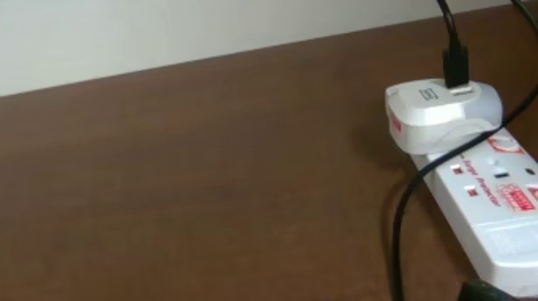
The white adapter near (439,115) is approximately 0.049 m in width.
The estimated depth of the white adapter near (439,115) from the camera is 0.338 m.
